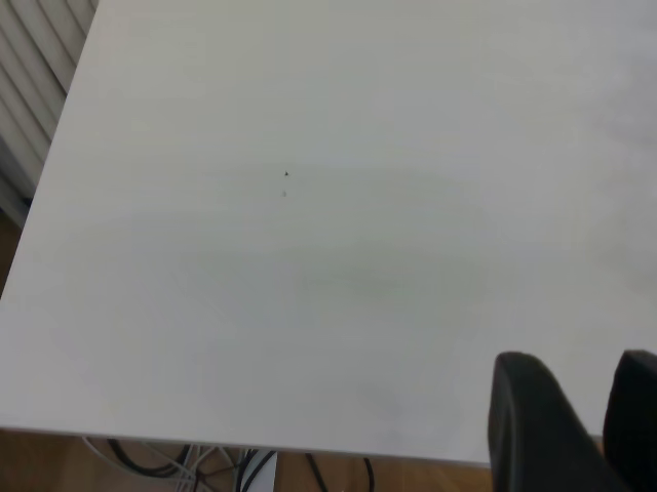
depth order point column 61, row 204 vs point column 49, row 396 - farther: point column 61, row 204
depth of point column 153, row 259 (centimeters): 53.8
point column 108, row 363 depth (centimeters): 50.0
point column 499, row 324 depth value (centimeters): 50.0
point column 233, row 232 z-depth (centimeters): 54.7
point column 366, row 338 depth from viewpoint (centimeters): 50.0
